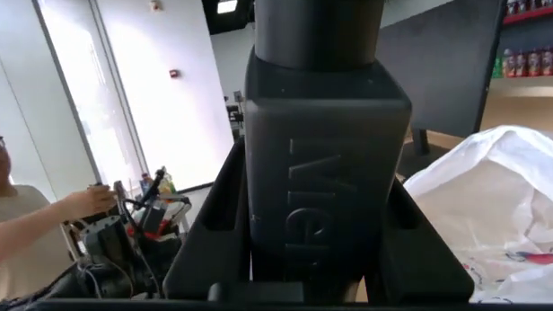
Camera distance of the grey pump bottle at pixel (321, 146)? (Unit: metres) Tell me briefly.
The grey pump bottle at pixel (321, 146) has a depth from the camera of 0.063m.
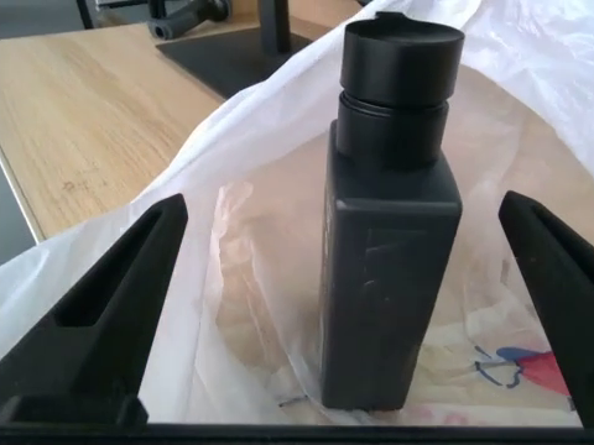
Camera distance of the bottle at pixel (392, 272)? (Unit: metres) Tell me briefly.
The bottle at pixel (392, 272) has a depth from the camera of 0.110m.
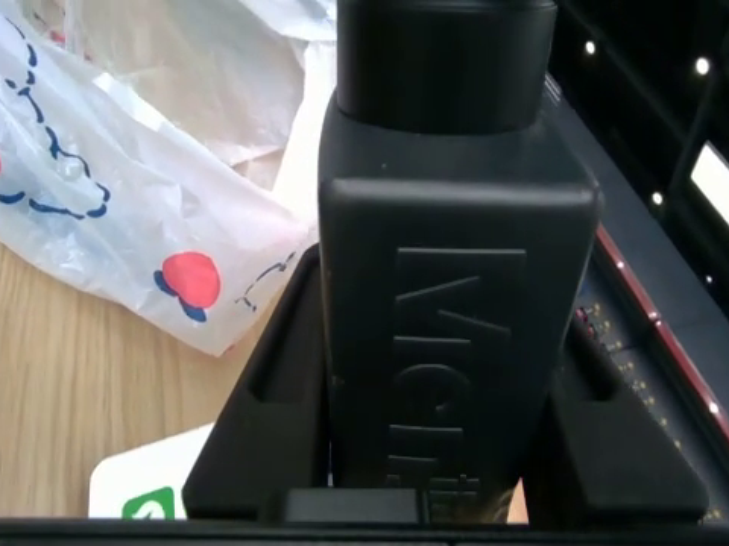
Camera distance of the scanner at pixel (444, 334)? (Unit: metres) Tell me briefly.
The scanner at pixel (444, 334) has a depth from the camera of 0.065m.
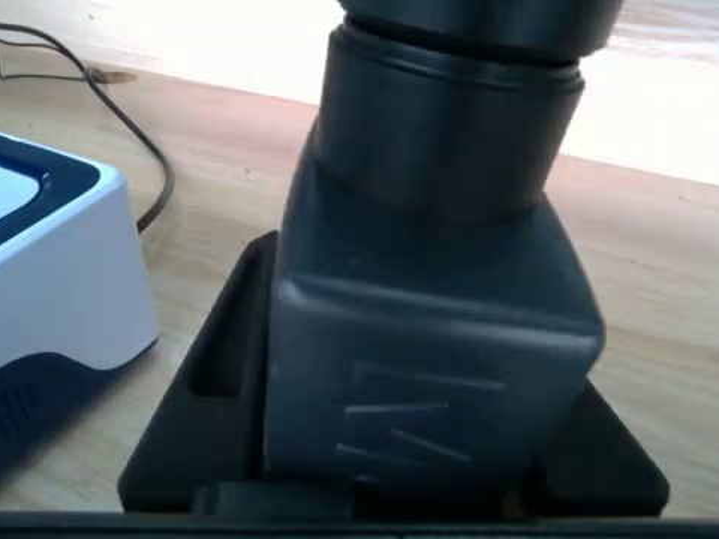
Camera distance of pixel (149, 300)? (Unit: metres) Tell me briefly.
Pixel (149, 300) has a depth from the camera of 0.156m.
